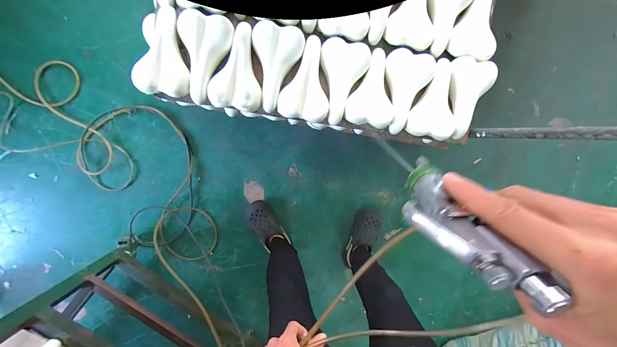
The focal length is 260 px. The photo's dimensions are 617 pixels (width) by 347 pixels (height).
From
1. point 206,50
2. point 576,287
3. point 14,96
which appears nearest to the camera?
point 576,287

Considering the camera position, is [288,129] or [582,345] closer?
[582,345]

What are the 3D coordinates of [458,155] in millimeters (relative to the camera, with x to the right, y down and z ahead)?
(701, -86, 1212)

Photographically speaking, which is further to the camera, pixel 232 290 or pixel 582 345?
pixel 232 290

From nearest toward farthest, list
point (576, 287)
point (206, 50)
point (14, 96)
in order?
point (576, 287), point (206, 50), point (14, 96)

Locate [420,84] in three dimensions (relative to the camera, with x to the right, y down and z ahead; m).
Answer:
(0.378, -0.299, 0.875)

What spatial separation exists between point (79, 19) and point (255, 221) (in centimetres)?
110.4

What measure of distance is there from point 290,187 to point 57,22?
3.815 ft

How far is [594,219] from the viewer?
0.144 meters

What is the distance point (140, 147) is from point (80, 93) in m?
0.319

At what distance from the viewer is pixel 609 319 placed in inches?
5.07

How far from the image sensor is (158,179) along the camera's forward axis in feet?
3.612

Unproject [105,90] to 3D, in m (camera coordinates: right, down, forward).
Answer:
(-0.856, -0.352, 1.093)

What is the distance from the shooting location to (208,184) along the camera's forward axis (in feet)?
3.705

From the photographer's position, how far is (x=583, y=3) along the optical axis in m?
1.347

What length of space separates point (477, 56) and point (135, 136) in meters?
1.338

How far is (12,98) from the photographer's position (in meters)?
1.049

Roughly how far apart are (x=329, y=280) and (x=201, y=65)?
3.397ft

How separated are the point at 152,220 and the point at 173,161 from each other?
0.911 feet

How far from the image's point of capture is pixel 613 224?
139 mm

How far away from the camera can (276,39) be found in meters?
0.807

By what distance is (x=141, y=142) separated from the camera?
1.103 metres
